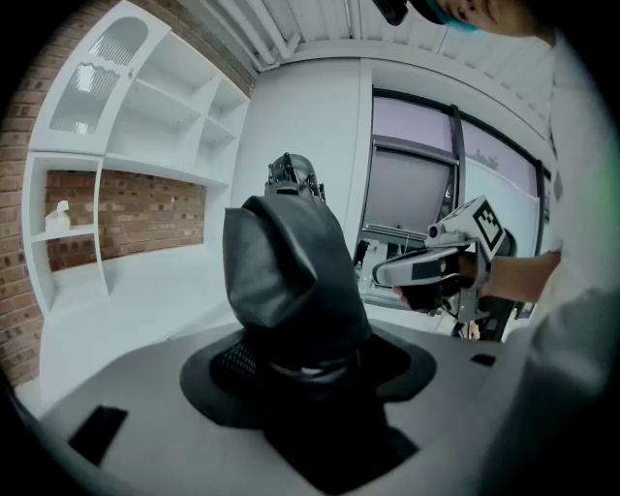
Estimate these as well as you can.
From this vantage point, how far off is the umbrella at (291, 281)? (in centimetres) The estimated depth of the umbrella at (291, 281) from the camera is 7.4 cm.
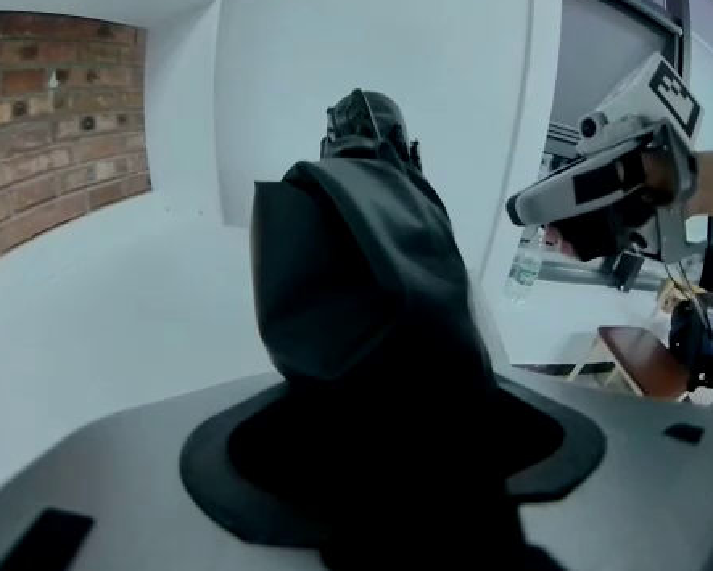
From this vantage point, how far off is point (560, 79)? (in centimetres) The estimated depth of point (560, 79) from the camera is 59.3 cm.
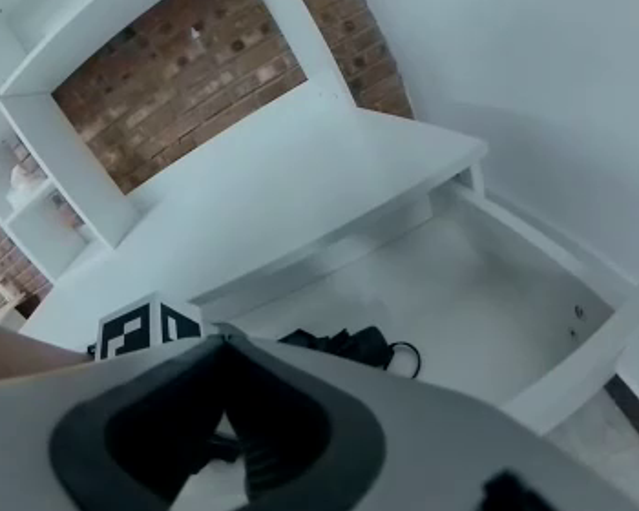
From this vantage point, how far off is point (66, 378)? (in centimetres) The estimated depth of point (66, 378) from the camera is 5.5 cm.
